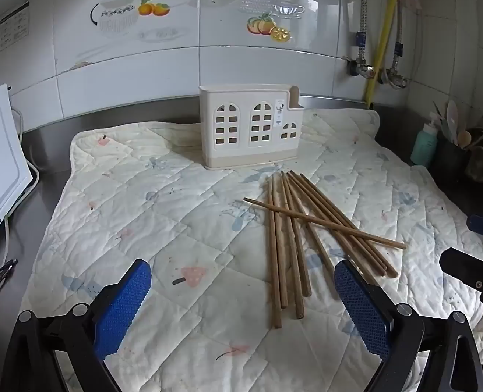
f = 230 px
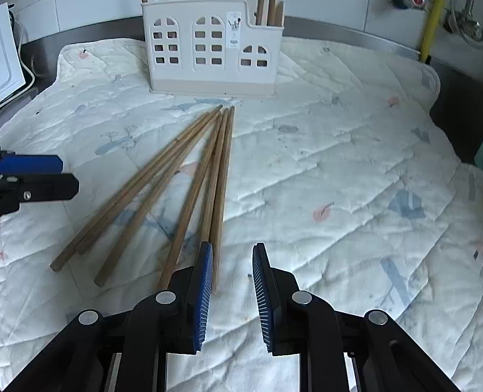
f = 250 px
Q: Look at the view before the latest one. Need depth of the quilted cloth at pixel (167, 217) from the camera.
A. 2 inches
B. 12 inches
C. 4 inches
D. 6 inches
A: B
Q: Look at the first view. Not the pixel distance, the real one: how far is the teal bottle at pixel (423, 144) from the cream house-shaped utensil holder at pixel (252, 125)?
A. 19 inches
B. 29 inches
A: A
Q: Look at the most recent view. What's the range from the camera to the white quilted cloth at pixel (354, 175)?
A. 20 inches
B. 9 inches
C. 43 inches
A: B
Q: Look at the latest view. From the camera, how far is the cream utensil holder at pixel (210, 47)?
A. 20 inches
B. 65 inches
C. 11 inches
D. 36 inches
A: C
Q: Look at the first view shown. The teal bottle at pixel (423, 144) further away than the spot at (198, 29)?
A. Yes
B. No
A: A
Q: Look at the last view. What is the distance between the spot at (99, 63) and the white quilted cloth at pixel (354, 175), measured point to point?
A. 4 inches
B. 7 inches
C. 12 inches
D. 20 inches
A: D
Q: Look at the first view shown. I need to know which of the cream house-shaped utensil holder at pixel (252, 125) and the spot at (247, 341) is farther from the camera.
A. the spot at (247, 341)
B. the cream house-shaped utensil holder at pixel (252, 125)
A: B
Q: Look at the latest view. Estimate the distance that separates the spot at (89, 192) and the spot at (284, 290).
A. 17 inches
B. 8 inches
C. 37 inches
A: B
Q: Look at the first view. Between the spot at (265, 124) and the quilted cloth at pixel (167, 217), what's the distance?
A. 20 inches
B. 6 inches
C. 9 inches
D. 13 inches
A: C
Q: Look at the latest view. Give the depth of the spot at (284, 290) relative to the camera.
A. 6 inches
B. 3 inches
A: B
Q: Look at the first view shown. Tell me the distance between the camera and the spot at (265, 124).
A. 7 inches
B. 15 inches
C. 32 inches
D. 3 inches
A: B
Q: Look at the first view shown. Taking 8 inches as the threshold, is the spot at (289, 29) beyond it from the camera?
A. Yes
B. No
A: A
